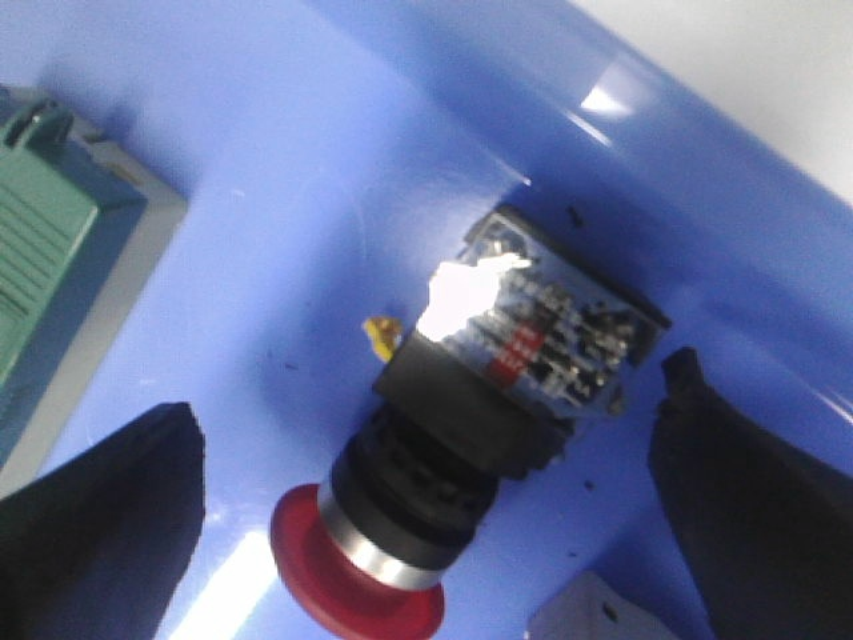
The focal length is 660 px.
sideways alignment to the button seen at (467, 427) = 7 millimeters to the right.
